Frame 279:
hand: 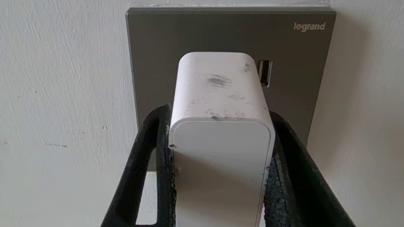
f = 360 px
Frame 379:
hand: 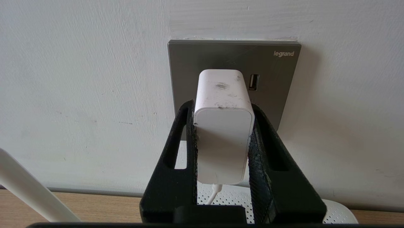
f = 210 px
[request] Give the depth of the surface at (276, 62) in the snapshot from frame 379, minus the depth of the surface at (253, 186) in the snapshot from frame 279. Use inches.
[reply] 0.8 in
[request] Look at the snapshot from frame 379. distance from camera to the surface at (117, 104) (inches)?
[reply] approx. 6.8 in
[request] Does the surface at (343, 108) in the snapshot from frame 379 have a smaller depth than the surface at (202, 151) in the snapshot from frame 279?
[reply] no
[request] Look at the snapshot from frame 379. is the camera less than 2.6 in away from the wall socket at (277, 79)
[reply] no
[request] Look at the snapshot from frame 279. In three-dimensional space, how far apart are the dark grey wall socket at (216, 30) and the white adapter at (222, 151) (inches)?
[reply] approx. 2.4 in
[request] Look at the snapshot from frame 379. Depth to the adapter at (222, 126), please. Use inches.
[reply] approx. 4.1 in
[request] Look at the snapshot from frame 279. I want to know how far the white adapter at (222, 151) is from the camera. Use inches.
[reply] approx. 4.1 in
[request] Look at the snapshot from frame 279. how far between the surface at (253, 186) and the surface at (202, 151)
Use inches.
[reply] approx. 0.8 in
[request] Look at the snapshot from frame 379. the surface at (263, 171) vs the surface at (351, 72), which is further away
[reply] the surface at (351, 72)
